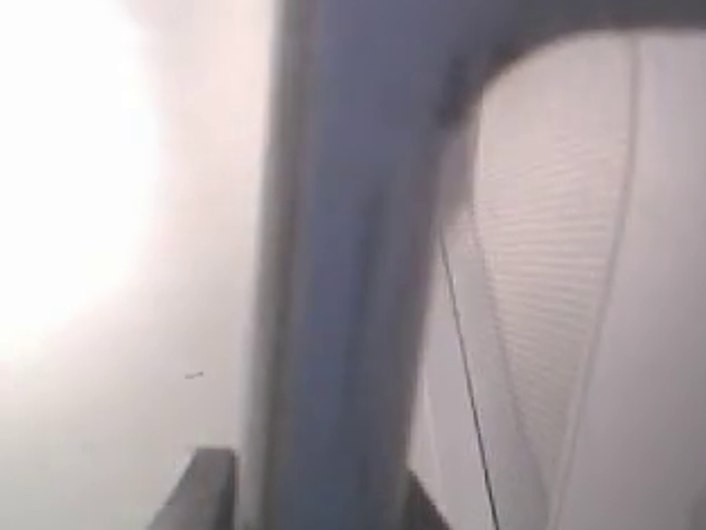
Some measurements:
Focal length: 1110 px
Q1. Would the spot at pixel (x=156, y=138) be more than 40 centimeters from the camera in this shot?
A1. yes

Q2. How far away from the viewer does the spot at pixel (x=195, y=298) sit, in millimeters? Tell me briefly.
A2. The spot at pixel (x=195, y=298) has a depth from the camera of 440 millimeters.

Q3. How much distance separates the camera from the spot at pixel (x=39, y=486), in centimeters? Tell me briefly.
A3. The spot at pixel (x=39, y=486) lies at roughly 33.9 centimeters from the camera.

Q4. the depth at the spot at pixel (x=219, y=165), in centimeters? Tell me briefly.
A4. Relative to the camera, the spot at pixel (x=219, y=165) sits at a depth of 55.2 centimeters.

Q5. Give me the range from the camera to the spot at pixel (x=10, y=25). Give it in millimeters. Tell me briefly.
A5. The spot at pixel (x=10, y=25) sits 728 millimeters from the camera.

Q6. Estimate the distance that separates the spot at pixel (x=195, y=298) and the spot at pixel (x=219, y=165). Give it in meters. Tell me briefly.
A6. distance from the spot at pixel (x=195, y=298) to the spot at pixel (x=219, y=165) is roughly 0.129 meters

